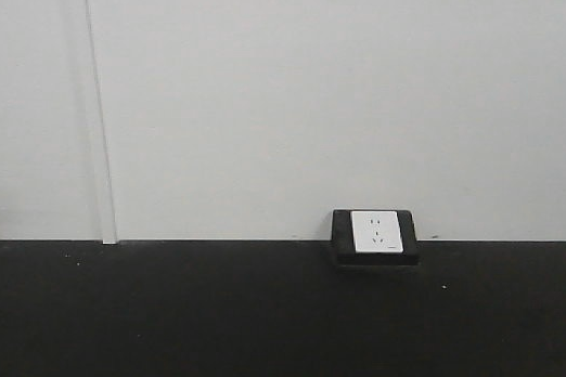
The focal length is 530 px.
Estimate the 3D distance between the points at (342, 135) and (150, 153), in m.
0.350
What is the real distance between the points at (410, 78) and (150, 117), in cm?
45.9
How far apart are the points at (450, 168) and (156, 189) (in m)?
0.552
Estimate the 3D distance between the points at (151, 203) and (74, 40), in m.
0.319
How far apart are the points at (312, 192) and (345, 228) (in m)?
0.091
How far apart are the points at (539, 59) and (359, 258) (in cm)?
45.6
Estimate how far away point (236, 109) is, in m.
0.944
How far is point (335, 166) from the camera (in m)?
0.984
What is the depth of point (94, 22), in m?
0.885
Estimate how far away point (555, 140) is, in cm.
96.3
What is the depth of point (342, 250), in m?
0.967
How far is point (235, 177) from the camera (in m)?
1.000
